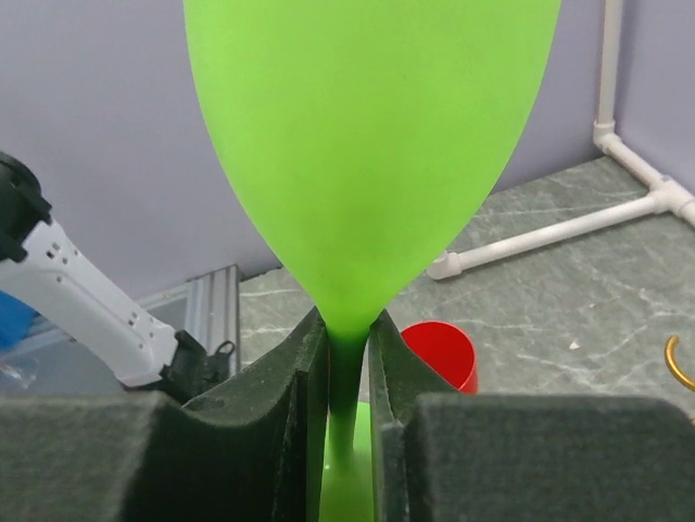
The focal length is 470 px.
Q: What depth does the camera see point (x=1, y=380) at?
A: ~32.3 inches
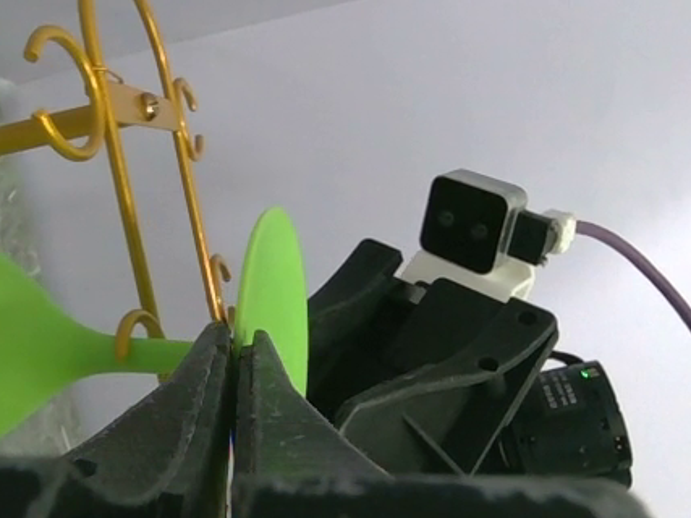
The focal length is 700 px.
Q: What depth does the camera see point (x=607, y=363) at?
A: ~31.5 inches
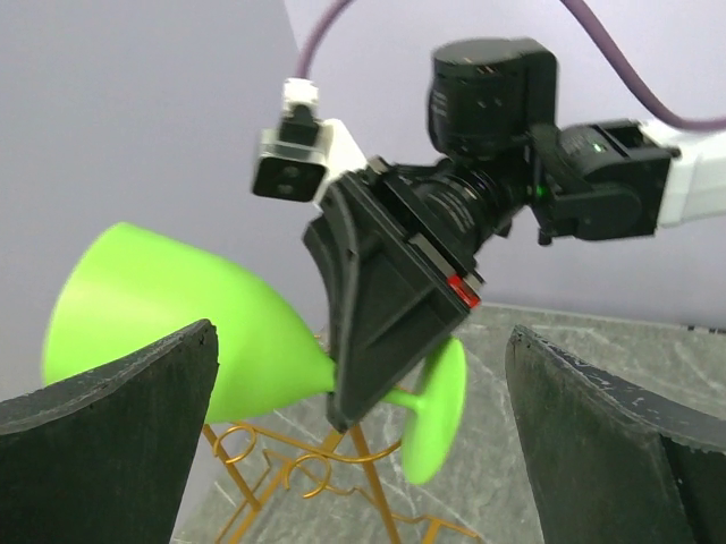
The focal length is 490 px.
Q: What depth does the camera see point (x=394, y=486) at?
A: ~26.9 inches
